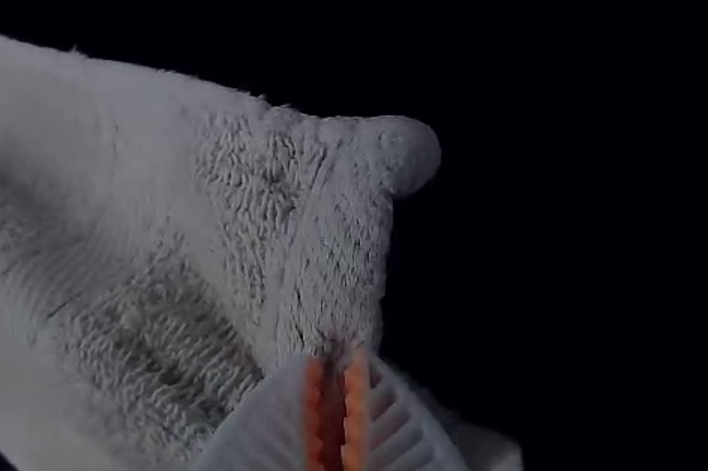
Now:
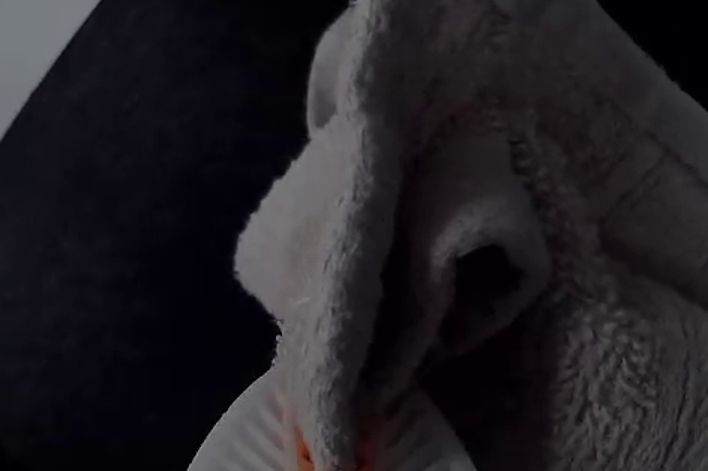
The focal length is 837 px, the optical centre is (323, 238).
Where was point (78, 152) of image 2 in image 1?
out of view
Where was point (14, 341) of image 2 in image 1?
out of view
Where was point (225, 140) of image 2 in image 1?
out of view
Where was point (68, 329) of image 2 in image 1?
out of view
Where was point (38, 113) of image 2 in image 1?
out of view
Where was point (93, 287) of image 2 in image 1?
out of view
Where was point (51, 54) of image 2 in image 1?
out of view
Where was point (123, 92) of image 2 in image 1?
out of view
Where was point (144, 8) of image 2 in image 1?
out of view
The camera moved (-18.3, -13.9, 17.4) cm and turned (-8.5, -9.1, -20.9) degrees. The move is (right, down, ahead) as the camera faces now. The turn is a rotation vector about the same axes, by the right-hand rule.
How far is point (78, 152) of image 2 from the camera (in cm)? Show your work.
Same point in image 1: out of view, so can't triangulate
Depth: about 35.7 cm
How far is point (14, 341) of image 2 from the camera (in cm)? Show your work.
Same point in image 1: out of view, so can't triangulate
Depth: about 34.3 cm
